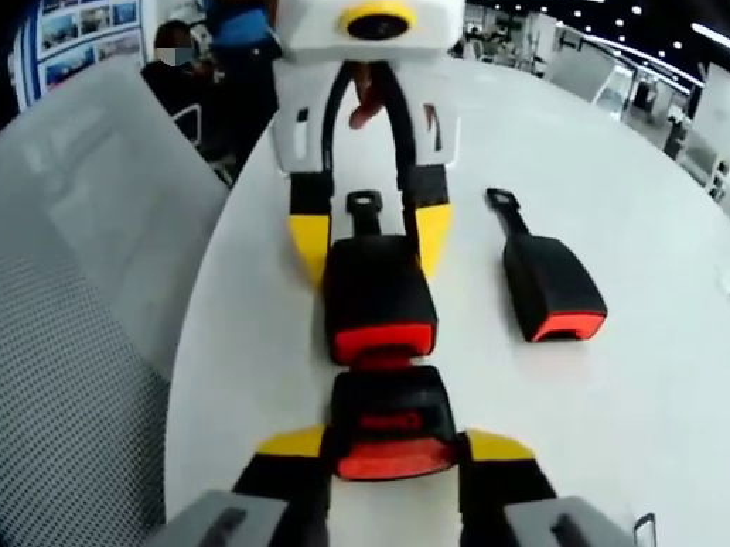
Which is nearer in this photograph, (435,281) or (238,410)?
(238,410)

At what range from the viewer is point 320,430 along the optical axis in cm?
9.7

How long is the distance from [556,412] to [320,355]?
0.426ft

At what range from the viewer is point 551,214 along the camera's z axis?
0.777 feet

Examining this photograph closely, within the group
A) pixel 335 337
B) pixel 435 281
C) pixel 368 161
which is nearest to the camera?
pixel 335 337

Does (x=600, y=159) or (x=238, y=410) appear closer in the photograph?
(x=238, y=410)

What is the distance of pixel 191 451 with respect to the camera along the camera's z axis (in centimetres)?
11.1

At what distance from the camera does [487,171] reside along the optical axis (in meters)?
0.285

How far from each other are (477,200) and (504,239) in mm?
53

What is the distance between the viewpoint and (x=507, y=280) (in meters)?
0.182

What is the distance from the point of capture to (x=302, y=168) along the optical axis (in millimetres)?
143

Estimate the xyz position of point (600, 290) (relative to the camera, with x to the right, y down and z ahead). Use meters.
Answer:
(0.177, 0.008, 0.175)

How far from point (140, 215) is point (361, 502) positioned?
0.758 feet

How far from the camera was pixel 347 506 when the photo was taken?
9.8cm

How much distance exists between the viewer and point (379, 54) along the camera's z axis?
115 mm

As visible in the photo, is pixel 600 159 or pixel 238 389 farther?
pixel 600 159

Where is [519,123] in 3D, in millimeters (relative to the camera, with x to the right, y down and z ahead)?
(266, -274, 431)

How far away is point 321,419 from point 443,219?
0.397 feet

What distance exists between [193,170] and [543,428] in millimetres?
323

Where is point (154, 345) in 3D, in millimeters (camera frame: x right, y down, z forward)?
(-144, 44, 162)

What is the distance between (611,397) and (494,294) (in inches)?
4.04

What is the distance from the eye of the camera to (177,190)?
213 millimetres

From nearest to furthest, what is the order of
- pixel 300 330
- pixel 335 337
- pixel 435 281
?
pixel 335 337 → pixel 300 330 → pixel 435 281
